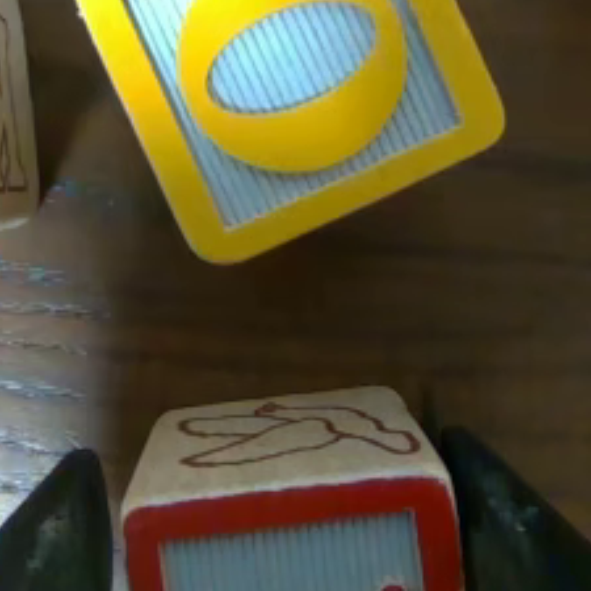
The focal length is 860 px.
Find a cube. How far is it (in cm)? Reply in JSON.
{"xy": [287, 510], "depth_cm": 7.6}
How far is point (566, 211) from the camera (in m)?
0.102
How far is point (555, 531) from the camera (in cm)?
6.9
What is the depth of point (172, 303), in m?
0.103
